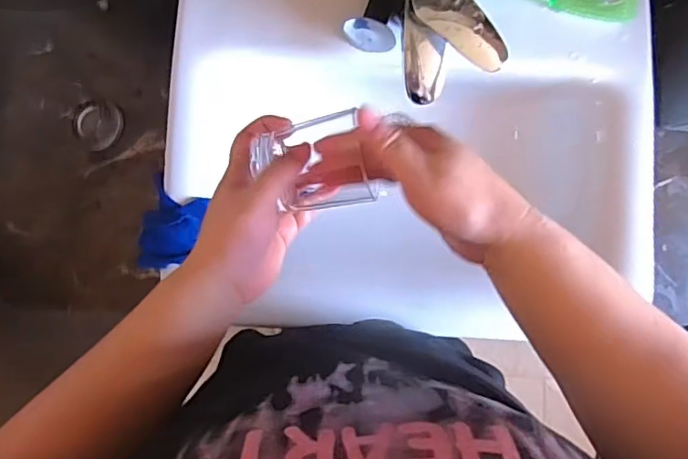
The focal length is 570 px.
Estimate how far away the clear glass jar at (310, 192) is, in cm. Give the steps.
Opposite edges: (250, 150), (355, 125)
True size ~ 8.5 cm
Size in the image = sqrt((355 - 250)**2 + (150 - 125)**2) = 108 px
Distance = focal length * true size / size in the image = 570 * 8.5 / 108 = 44.9 cm
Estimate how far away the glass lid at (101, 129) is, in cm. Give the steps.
Opposite edges: (98, 99), (98, 152)
True size ~ 6.9 cm
Size in the image = 152 - 99 = 53 px
Distance = focal length * true size / size in the image = 570 * 6.9 / 53 = 74.2 cm
